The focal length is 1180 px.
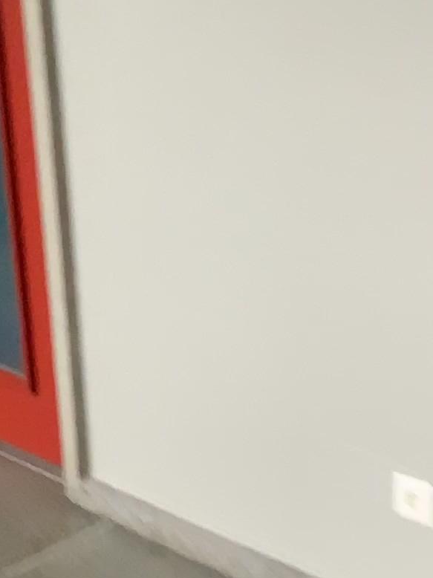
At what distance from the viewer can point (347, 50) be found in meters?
2.15

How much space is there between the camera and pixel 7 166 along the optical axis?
2.95 m

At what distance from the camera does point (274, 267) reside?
240 cm

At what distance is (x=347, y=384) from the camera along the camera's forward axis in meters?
2.34

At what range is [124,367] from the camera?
2.83 meters

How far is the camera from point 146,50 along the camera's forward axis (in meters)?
2.52

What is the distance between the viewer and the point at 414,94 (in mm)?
2073

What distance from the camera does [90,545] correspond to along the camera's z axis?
2829 mm

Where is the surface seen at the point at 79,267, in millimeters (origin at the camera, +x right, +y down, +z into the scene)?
(-329, -52, 2840)

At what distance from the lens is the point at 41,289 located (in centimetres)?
297

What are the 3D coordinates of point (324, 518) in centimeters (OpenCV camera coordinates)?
(23, 48, 247)
